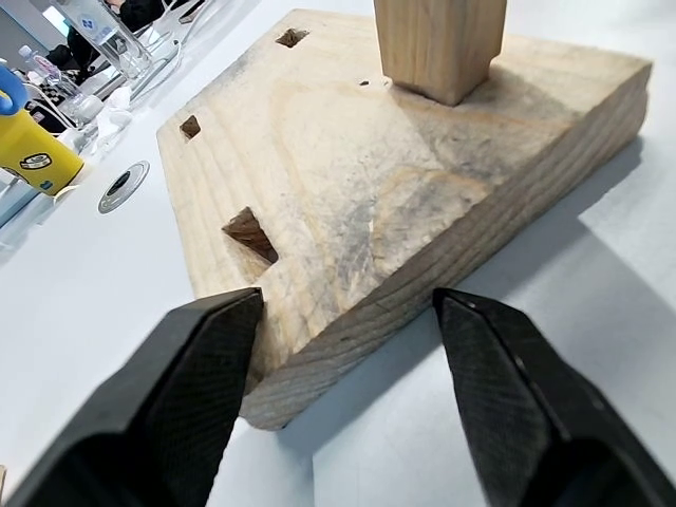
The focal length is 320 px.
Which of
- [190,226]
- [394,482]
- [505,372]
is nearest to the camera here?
[505,372]

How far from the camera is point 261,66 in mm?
183

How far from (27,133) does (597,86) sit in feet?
1.974

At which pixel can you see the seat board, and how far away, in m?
(369,181), 0.103 m

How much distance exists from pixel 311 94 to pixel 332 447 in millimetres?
140

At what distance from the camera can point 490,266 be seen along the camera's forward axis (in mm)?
105

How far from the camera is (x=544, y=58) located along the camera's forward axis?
0.318 ft

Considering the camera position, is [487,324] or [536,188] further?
[536,188]

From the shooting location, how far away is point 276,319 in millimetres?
92

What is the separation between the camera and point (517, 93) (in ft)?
0.311

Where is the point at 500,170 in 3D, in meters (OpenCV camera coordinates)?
(0.042, -0.028, 0.086)

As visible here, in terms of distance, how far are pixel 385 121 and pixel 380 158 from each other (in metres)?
0.017

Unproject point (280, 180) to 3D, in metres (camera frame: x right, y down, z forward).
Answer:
(-0.024, -0.037, 0.122)

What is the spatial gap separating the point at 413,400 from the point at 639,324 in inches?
2.41

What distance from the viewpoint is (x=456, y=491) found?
0.079m

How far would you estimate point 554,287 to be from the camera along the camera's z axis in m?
0.094

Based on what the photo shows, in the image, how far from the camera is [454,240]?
0.086 meters

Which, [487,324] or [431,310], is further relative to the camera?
[431,310]
